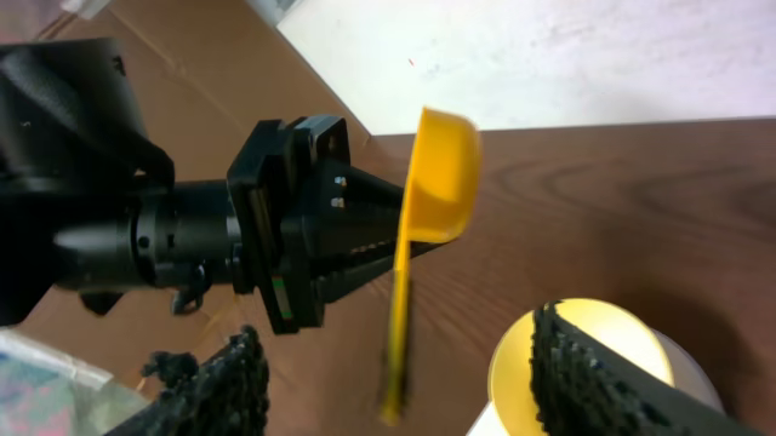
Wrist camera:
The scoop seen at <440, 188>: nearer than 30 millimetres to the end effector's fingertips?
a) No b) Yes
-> a)
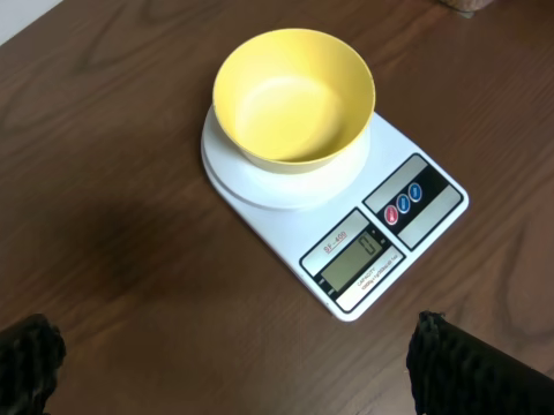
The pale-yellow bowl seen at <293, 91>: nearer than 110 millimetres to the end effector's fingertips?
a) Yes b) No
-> b)
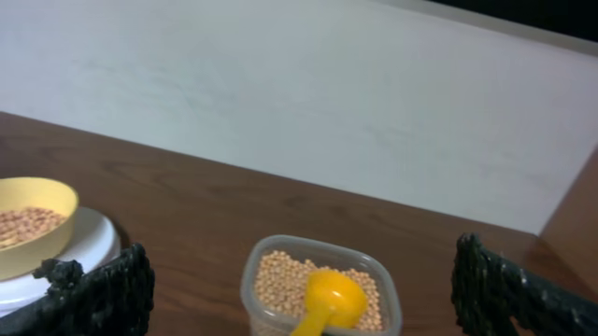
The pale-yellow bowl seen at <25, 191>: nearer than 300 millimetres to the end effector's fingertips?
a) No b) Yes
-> a)
